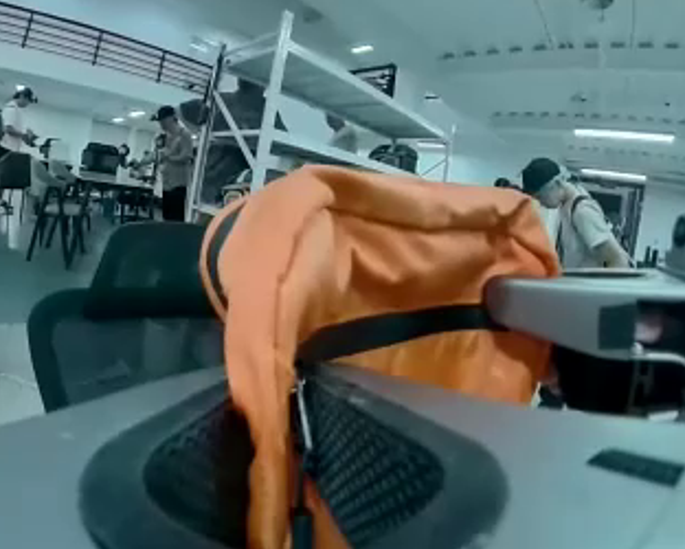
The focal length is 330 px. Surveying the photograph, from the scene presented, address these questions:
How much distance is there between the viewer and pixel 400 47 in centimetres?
249.1

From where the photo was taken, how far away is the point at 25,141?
8.097 ft

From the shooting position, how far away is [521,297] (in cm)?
17.5

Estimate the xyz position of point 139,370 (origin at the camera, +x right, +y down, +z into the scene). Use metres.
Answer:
(-0.343, 0.183, 0.514)

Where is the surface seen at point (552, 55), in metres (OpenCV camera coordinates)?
(1.942, -1.760, 2.341)

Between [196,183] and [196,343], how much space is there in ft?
4.213

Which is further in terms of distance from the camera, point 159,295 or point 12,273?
point 12,273

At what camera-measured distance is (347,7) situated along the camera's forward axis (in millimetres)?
1942

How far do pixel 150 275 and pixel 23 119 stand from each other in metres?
4.105

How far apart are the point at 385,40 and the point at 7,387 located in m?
3.442

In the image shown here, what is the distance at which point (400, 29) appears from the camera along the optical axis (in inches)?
94.40

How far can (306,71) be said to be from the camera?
4.724ft

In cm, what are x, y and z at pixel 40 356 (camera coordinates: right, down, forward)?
(-45.4, 15.8, 39.2)

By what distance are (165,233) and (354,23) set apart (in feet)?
8.001

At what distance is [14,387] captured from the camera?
1.095 m

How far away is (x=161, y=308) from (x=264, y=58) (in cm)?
136.7

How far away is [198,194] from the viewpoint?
1.613m

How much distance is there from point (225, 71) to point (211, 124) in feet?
1.054

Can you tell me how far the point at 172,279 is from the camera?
50.1 cm
